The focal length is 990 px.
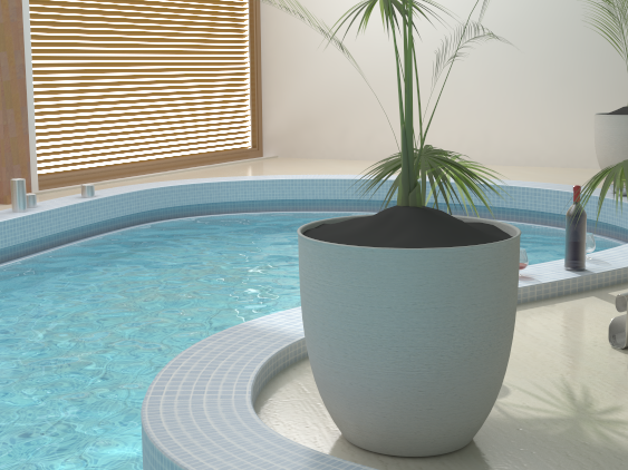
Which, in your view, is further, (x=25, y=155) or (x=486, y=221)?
(x=25, y=155)

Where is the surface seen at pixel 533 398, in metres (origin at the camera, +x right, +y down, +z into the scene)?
(0.75, 0.56, 3.45)

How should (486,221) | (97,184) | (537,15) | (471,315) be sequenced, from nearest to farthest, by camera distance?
(471,315)
(486,221)
(97,184)
(537,15)

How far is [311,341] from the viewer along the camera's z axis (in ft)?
9.64

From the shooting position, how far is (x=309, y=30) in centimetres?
1247

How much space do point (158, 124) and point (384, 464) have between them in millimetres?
9133

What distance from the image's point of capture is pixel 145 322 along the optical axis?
5511 mm

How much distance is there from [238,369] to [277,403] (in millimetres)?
212

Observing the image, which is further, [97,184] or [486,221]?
[97,184]

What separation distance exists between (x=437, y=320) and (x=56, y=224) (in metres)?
5.61

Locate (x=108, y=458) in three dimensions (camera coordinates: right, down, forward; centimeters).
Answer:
(-75, 81, 357)

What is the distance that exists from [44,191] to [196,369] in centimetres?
631

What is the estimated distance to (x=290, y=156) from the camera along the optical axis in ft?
42.3

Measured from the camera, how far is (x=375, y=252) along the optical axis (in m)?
2.70

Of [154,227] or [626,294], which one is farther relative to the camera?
[154,227]

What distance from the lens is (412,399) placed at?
9.15ft

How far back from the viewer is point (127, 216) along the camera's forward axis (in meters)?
8.93

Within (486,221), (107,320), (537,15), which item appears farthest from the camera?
(537,15)

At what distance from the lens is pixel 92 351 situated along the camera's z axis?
194 inches

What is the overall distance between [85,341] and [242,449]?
256cm

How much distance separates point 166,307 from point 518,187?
4111mm

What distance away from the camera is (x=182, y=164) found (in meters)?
11.6

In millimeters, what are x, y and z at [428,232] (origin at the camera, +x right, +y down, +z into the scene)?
(325, -8, 2848)
